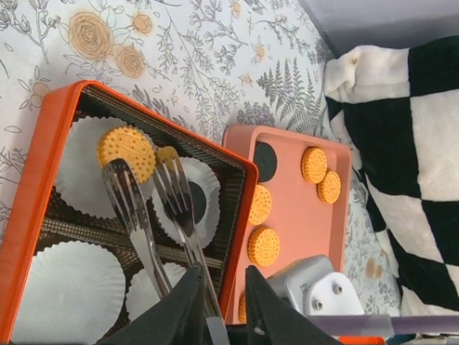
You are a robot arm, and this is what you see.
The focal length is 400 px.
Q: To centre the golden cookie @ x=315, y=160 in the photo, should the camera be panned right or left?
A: Right.
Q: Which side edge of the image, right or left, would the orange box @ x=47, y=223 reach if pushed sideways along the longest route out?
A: Right.
